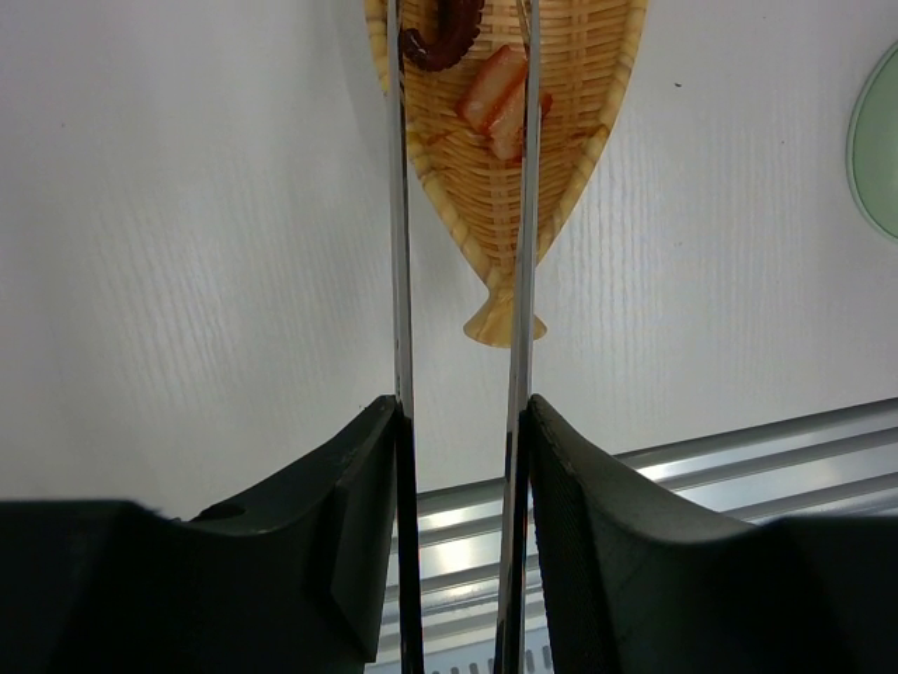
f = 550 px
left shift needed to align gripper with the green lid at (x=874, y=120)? no
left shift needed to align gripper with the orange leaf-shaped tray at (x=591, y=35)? no
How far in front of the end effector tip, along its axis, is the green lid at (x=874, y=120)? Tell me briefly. Around 0.155 m forward.
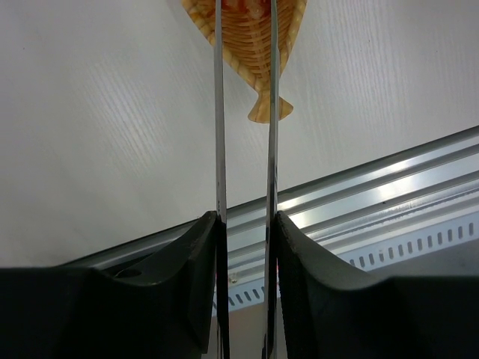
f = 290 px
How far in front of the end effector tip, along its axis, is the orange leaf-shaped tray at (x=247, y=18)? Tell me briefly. Around 0.142 m forward.
